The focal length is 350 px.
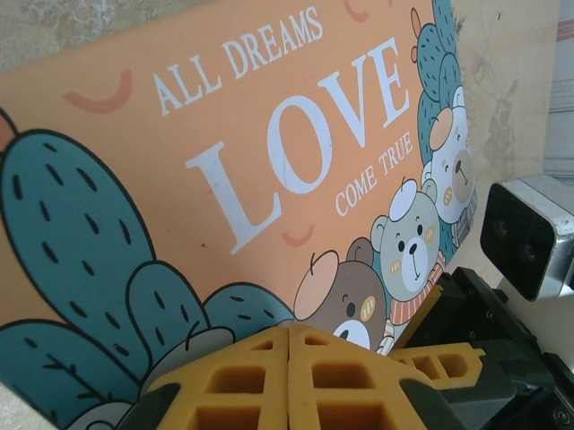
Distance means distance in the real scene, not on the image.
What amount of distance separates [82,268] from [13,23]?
3.72 inches

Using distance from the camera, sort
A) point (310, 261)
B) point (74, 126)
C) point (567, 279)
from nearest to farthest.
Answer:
point (74, 126), point (310, 261), point (567, 279)

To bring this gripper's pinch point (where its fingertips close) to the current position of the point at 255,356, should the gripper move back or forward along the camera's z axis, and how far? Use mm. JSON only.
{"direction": "back", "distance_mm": 20}

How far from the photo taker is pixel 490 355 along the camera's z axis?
13.0 centimetres

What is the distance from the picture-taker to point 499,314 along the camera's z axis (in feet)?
0.505

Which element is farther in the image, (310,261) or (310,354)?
(310,261)

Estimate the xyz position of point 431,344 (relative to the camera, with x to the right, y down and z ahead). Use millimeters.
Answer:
(72, 63, 170)

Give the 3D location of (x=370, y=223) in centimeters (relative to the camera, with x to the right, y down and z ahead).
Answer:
(2.9, 0.3, 11.7)

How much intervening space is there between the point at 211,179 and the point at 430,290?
117 mm

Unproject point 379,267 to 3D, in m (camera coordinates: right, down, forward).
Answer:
(0.034, 0.018, 0.123)

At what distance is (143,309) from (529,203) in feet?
0.414

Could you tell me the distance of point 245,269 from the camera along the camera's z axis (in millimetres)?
85

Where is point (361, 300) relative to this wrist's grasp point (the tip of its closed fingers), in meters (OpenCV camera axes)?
(0.024, -0.006, 0.025)

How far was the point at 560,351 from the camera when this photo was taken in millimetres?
146

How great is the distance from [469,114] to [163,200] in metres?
0.342

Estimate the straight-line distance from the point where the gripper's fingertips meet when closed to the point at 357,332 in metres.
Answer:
0.035

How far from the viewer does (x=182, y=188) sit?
0.071 m

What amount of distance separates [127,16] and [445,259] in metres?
0.162

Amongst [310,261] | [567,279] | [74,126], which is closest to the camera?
[74,126]

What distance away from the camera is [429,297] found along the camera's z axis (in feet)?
0.541

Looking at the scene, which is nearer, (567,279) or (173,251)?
(173,251)

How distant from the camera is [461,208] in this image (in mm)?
163

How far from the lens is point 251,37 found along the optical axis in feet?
0.255

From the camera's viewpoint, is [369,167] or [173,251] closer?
[173,251]

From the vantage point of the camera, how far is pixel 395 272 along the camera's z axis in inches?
5.13

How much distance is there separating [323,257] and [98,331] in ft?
0.199

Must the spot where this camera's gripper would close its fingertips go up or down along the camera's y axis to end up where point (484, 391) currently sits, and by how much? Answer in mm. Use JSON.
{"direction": "down", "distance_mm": 25}
